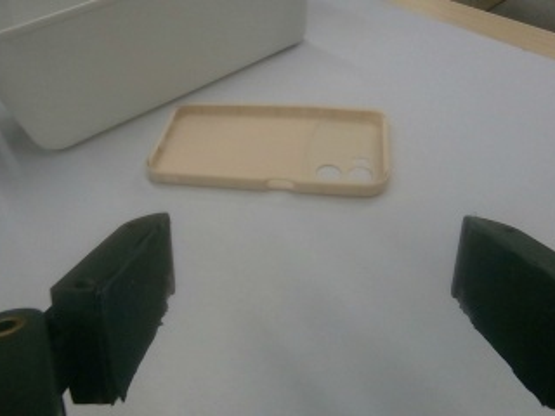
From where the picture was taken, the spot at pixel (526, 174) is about 238 millimetres away.
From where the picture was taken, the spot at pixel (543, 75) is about 298 millimetres away.
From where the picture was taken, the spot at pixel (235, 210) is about 241 millimetres away.
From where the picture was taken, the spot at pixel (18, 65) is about 237 millimetres away.
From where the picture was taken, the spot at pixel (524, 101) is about 281 millimetres away.
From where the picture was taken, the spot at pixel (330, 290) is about 202 millimetres away.
